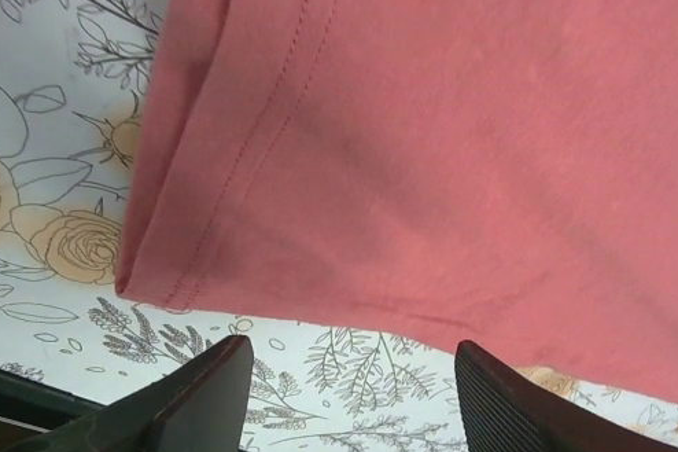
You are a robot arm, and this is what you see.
Distance from the claw tips to the dusty rose t-shirt seen at x=533, y=157 is estimated at 0.082 m.
